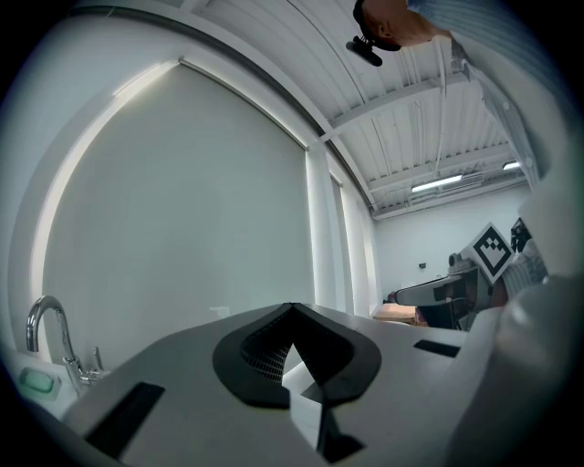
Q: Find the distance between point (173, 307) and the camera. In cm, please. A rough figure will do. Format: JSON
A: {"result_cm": 38}
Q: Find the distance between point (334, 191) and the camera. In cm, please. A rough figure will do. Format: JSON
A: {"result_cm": 194}
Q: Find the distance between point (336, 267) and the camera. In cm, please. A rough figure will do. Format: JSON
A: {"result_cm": 111}
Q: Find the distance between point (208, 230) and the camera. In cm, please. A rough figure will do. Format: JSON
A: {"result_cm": 57}
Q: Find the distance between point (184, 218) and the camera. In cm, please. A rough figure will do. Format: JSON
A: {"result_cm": 49}
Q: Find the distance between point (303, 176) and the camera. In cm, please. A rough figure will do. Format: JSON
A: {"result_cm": 135}
